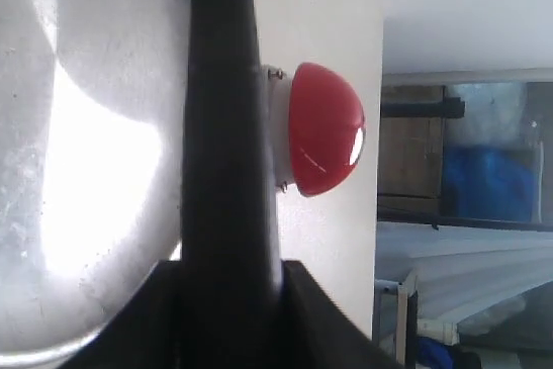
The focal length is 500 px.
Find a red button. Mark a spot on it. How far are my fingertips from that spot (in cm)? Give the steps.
Where the fingertips would meet: at (234, 295), depth: about 12.0 cm
Red button: at (327, 114), depth: about 30.1 cm
Ahead = object depth - fingertip depth = 30.1 - 12.0 = 18.1 cm
Right of the fingertips: about 5.8 cm
Down from the fingertips: about -6.1 cm
Straight-line distance = sqrt(ahead^2 + right^2 + down^2) = sqrt(18.1^2 + 5.8^2 + (-6.1)^2) = 20.0 cm
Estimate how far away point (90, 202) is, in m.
0.194
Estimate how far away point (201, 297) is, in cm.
9.2
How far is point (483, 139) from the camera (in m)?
3.444
